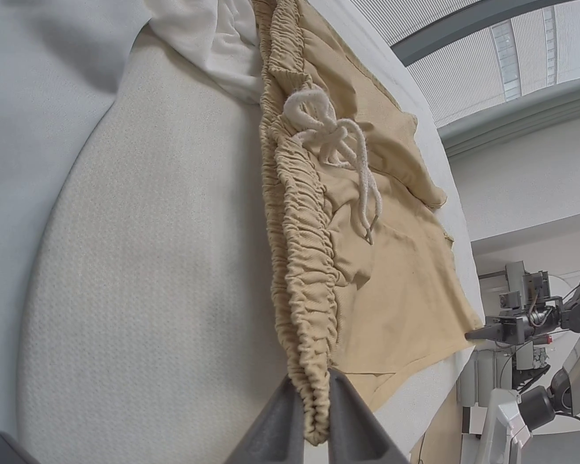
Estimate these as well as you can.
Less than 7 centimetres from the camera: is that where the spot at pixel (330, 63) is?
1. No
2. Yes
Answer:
1
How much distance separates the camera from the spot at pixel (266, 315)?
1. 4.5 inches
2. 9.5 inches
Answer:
1
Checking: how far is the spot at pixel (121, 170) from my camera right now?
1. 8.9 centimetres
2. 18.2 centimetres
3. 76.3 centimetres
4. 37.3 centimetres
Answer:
1
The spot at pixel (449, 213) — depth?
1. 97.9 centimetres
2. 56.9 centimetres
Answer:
2
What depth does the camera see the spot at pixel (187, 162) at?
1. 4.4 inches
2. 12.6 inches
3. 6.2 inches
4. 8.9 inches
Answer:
1
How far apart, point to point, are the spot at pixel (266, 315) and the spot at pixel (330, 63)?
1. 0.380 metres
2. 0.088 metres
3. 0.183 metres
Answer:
3
